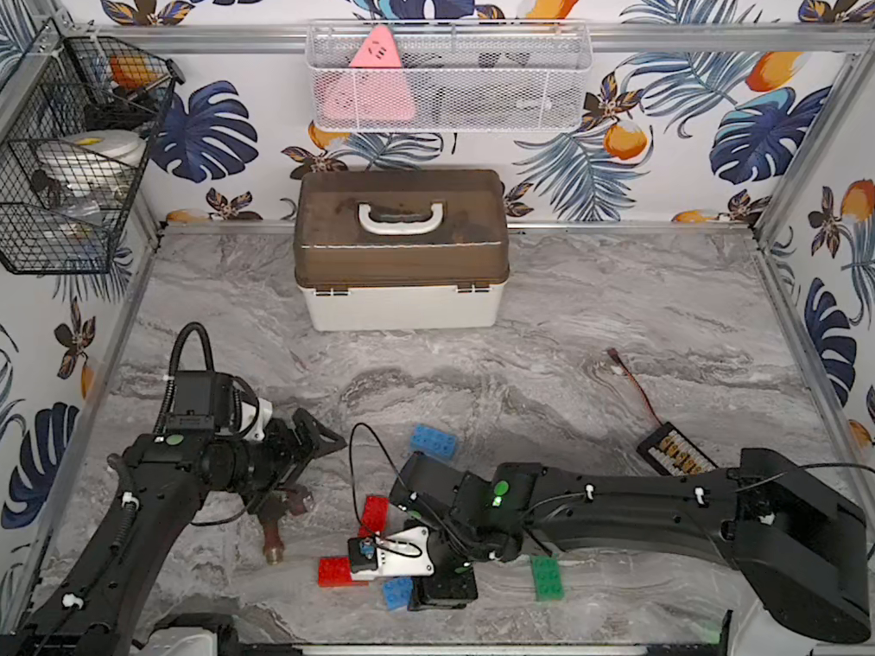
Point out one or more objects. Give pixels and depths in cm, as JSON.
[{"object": "brown lidded storage box", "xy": [436, 257], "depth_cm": 95.8}]
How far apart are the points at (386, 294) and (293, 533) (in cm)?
36.0
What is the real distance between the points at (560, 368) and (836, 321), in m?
0.47
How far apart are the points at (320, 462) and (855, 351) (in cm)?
85.0
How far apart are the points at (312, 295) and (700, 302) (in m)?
0.67
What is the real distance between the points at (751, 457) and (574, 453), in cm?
47.1
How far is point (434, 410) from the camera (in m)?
0.99
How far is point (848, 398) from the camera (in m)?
1.04
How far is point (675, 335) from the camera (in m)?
1.08
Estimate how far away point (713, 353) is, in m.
1.06
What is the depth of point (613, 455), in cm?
94.7
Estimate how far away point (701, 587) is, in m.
0.84
